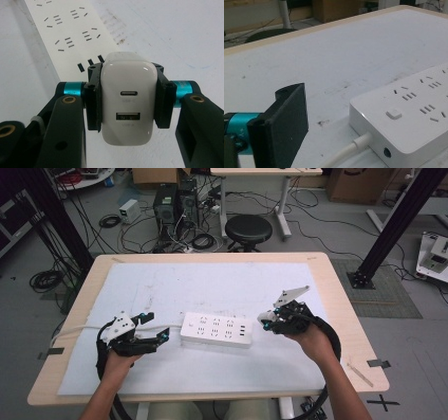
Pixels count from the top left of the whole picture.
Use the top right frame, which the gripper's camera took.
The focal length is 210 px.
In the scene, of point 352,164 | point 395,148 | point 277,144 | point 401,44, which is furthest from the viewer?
point 401,44

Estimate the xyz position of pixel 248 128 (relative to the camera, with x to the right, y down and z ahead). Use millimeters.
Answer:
(-28, 15, 73)

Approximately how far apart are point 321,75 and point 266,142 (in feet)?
0.826

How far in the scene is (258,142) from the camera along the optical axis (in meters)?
0.073

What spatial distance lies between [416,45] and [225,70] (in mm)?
334

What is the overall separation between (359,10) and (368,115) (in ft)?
9.540

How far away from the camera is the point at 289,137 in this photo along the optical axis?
0.088 metres

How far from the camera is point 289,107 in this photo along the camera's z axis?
89 mm

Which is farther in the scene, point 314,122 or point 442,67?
point 442,67

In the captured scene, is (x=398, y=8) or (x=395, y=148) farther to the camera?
(x=398, y=8)

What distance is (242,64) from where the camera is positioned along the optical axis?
0.361m

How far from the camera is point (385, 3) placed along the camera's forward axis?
2188 millimetres

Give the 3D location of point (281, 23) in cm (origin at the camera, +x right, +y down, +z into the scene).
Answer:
(-52.3, -59.3, 221.1)

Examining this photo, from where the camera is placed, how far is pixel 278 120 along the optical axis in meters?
0.078

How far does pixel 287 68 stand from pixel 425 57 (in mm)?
233

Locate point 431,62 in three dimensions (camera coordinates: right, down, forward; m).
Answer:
(0.161, -0.036, 0.345)

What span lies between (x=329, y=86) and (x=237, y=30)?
2.292 m

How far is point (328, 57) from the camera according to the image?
373 millimetres

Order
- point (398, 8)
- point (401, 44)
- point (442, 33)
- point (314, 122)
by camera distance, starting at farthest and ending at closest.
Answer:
point (398, 8) → point (442, 33) → point (401, 44) → point (314, 122)

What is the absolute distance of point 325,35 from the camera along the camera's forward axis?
464 mm

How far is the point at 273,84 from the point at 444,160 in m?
0.232

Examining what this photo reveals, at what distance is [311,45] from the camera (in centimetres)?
41.9

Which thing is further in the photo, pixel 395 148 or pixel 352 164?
pixel 352 164
